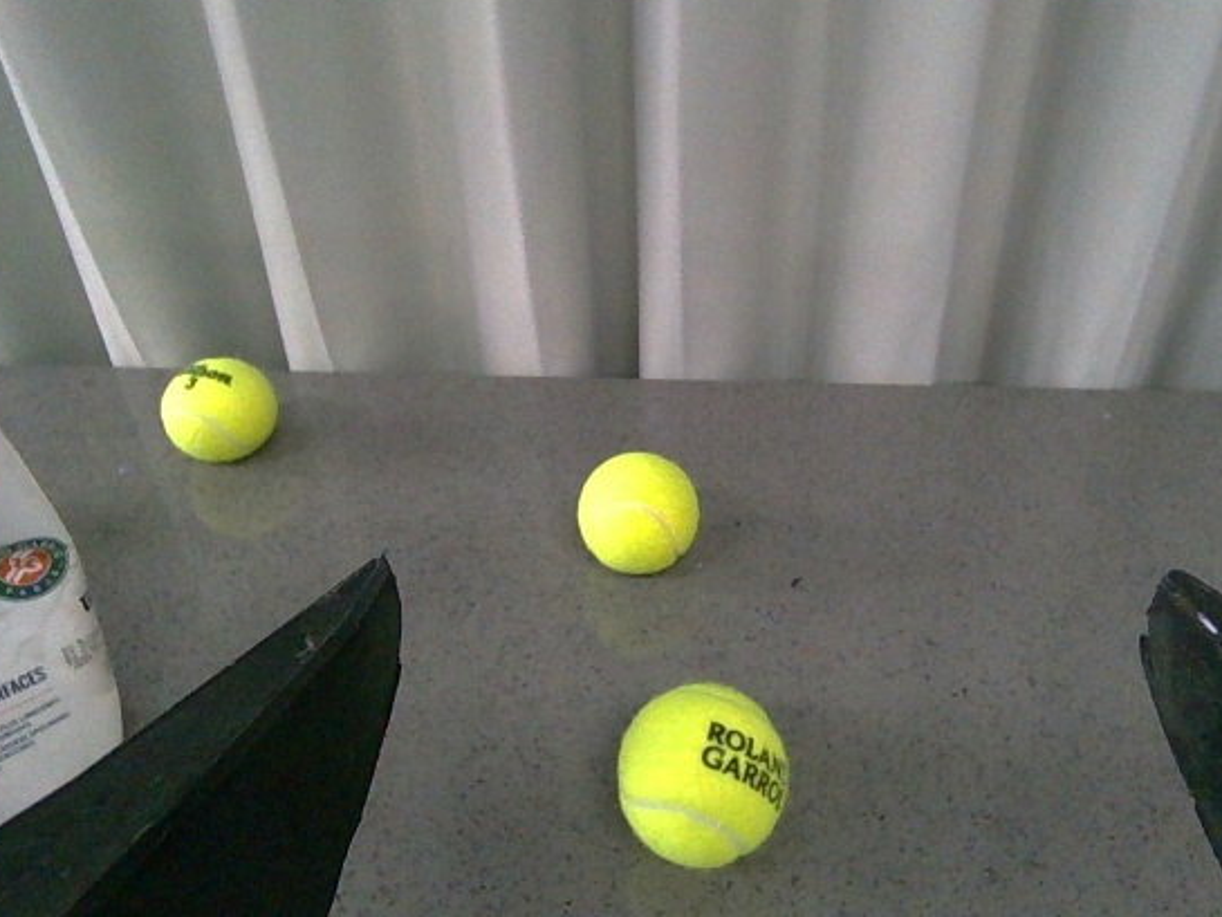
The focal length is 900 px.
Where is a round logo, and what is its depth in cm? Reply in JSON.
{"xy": [23, 570], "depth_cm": 32.4}
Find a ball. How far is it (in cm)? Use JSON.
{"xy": [700, 749], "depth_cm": 33.6}
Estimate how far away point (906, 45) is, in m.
0.577
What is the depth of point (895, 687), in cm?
44.0
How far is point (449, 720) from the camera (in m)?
0.419
